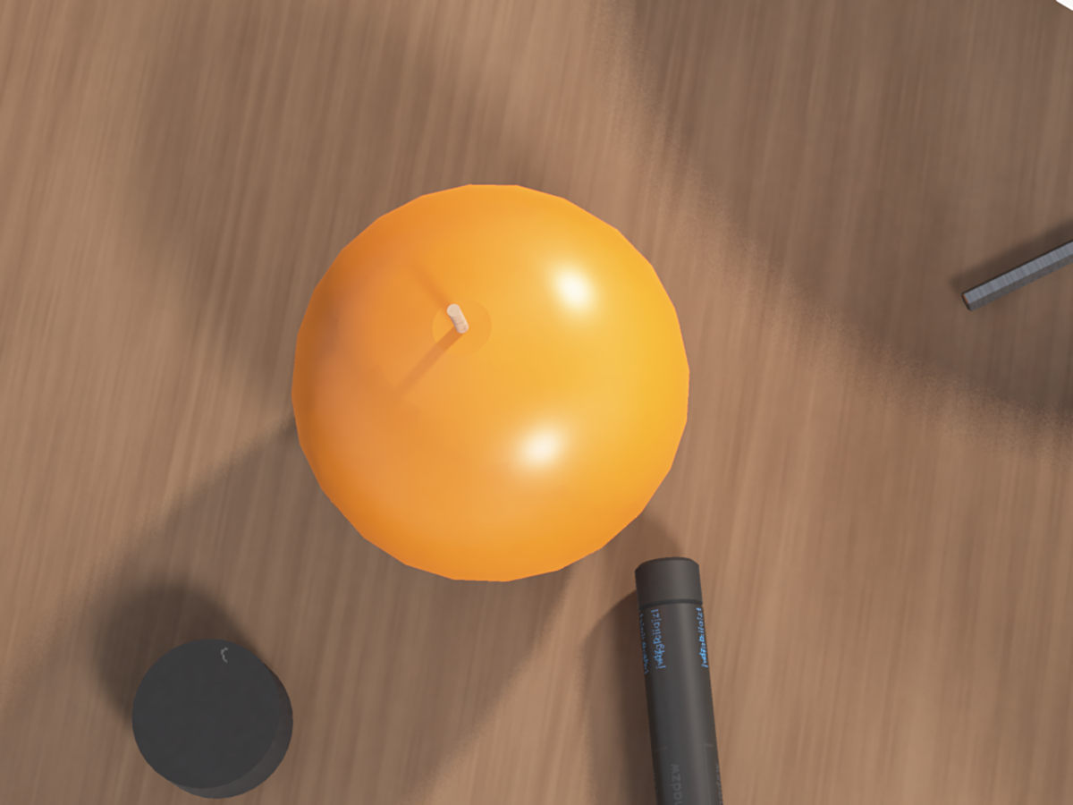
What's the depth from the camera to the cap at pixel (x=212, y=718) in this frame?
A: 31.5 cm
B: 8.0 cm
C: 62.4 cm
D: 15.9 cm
C
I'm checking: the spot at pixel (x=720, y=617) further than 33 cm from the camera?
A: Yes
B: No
A
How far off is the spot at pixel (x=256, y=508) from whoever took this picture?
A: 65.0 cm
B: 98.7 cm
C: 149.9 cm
A
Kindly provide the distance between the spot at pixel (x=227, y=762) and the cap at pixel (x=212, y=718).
1.0 cm
